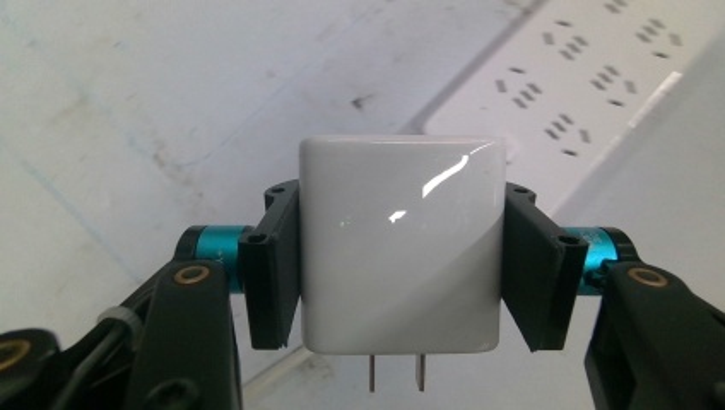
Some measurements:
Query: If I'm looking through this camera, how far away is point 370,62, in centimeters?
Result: Around 23.8cm
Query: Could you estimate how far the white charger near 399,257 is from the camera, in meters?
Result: Around 0.084m
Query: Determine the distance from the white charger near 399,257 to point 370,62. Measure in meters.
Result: Around 0.185m
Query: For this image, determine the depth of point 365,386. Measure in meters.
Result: Around 0.216m
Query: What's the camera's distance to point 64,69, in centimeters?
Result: Around 22.9cm
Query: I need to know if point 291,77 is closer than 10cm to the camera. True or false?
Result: False
